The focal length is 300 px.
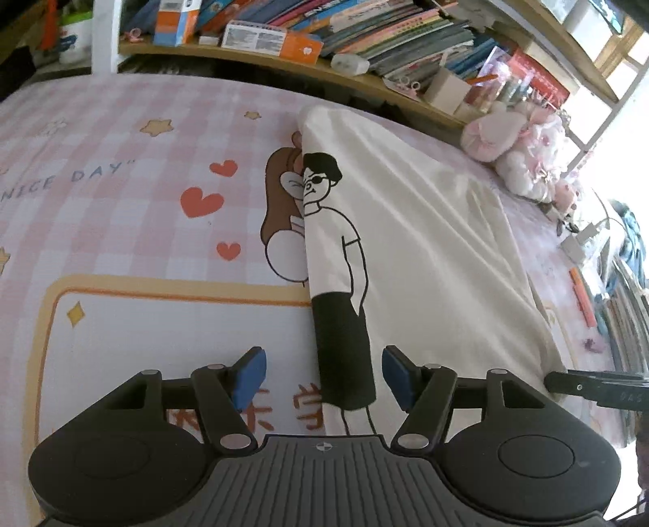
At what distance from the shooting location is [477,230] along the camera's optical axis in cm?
27.9

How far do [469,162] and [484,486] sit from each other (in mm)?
519

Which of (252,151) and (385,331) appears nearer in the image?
(385,331)

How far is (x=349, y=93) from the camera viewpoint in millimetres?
600

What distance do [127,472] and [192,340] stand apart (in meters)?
0.118

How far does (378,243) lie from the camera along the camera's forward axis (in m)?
0.222

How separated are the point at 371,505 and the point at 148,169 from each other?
265 millimetres

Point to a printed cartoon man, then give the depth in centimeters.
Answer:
(336, 259), 20.2 centimeters

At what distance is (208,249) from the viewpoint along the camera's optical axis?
0.628ft

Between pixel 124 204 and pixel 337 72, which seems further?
pixel 337 72

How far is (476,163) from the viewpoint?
0.462m

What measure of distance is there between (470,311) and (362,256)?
0.095m

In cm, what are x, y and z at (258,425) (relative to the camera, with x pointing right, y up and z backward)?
(-3.5, -7.6, -14.2)

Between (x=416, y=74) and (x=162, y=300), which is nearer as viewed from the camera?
(x=162, y=300)

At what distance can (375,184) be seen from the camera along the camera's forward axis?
25.5 cm

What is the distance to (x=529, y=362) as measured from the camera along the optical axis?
0.210 m

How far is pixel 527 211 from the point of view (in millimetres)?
441

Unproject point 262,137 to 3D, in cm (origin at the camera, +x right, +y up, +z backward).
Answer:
(-6.4, 14.5, -28.2)
